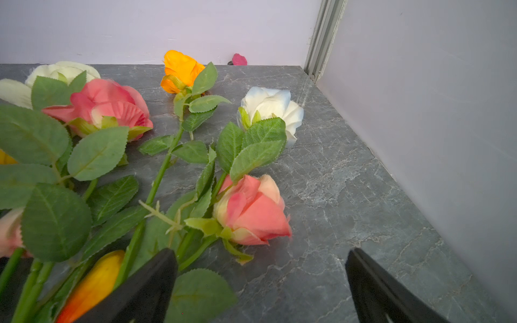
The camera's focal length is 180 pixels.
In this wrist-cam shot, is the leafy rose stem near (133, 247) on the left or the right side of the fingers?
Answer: Left
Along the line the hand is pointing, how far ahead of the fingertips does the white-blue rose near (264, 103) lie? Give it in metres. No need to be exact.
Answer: 0.14 m
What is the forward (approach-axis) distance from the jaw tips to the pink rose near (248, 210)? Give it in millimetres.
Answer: 42 mm
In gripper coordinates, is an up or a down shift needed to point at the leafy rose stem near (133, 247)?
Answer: Down
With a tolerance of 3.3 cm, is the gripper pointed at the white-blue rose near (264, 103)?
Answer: No
